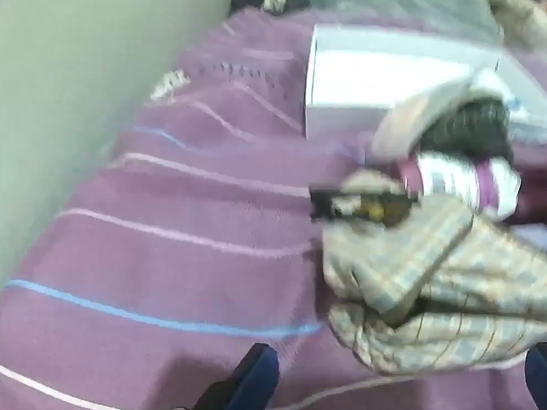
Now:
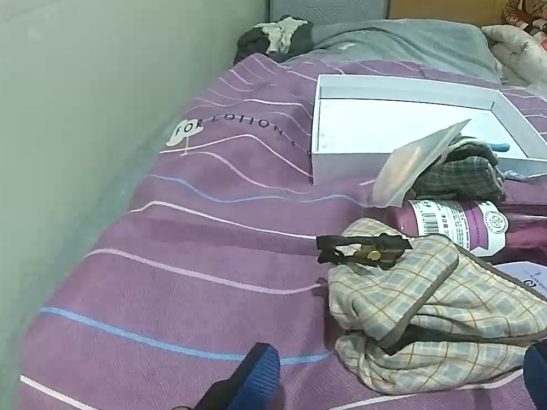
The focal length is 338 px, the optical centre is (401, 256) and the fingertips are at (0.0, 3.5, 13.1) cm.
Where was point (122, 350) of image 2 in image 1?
[93, 324]
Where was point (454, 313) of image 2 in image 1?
[469, 284]
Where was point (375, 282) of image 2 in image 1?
[378, 245]
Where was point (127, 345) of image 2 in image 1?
[99, 319]
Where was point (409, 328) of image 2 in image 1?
[419, 300]
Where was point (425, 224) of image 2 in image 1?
[431, 180]
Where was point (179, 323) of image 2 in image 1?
[155, 291]
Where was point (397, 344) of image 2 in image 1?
[404, 318]
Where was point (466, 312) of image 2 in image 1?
[483, 283]
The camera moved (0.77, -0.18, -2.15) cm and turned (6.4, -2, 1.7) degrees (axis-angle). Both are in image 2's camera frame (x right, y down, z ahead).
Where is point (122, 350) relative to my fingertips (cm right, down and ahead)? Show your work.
In image 1: (93, 324)
Lens distortion: too large to triangulate
Estimated depth ≈ 11.5 cm
Right of the camera ≈ -13.4 cm
Down from the camera ≈ 4.5 cm
Offset = (right, down, depth) − fingertips = (-13.4, 4.5, 11.5) − (0.0, 3.5, 13.1) = (-13.4, 1.0, -1.6) cm
Would closing now pinch that exact spot? no
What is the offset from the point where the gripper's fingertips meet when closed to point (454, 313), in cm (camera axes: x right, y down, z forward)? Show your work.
In image 1: (469, 284)
Lens distortion: small
Without the rotation = (469, 284) rotated by (-6.4, 2, -1.7) degrees = (484, 321)
Shift in x = 484 − 454 = 30 px
Pixels from centre = 484 − 401 = 83 px
Depth = (focal length × move right − pixels from centre × move ahead) / shift = (338 × 0.77 − 83 × (-2.15)) / 30 = (260.26 − (-178.45)) / 30 = 438.71 / 30 = 14.6 cm
Right of the camera = (x − centre x) × depth / focal length = (454 − 401) × 14.6 / 338 = 2.3 cm
Down from the camera = (y − centre y) × depth / focal length = (313 − 256) × 14.6 / 338 = 2.5 cm
Offset = (right, down, depth) − fingertips = (2.3, 2.5, 14.6) − (0.0, 3.5, 13.1) = (2.3, -1.0, 1.5) cm
Would closing now pinch that exact spot? no
